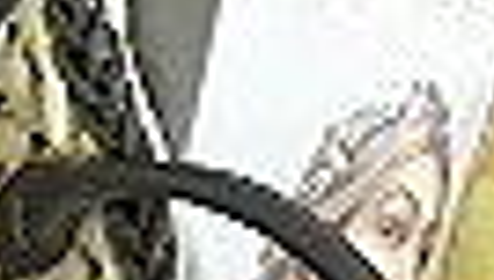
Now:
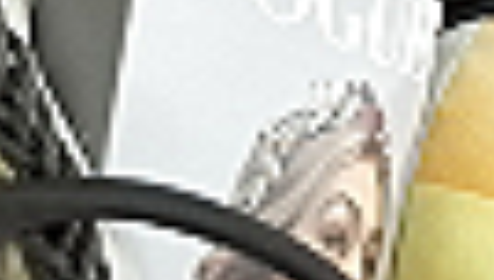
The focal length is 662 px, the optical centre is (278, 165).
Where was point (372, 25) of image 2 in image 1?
[443, 26]
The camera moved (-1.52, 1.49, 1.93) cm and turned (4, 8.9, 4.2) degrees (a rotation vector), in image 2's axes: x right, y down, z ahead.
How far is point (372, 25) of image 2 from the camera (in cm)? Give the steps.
In image 1: (443, 26)
Lens distortion: small
With the camera's turn undone = (443, 26) rotated by (-4, -8.9, -4.2) degrees = (327, 69)
Disparity in x = 327 − 372 = -45 px
Pixels from centre = 327 − 278 = 49 px
Depth = (focal length × move right − pixels from centre × move ahead) ÷ disparity = (662 × (-1.52) − 49 × 1.93) ÷ (-45) = (-1006.24 − 94.57) ÷ (-45) = -1100.81 ÷ (-45) = 24.5 cm
